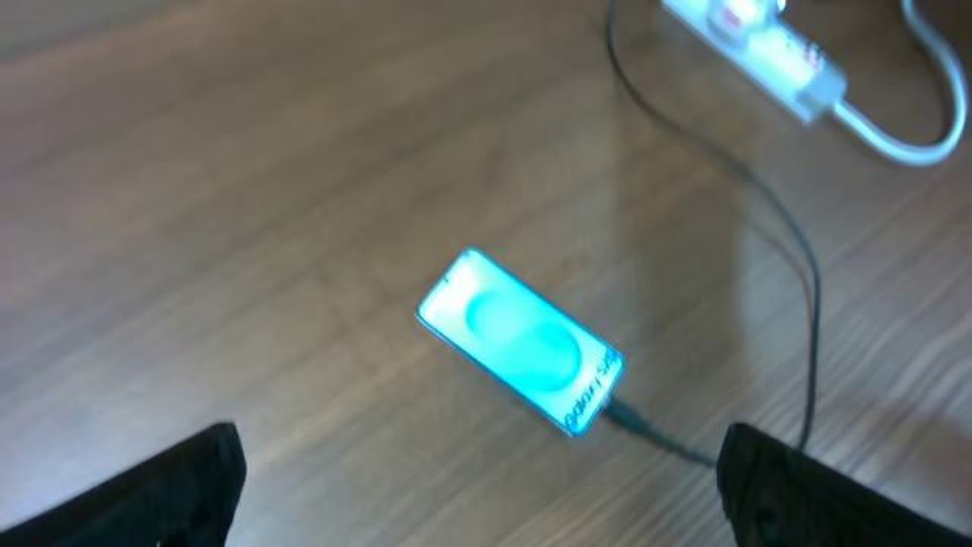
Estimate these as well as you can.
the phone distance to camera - 35.2 cm
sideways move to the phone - 2.6 cm right
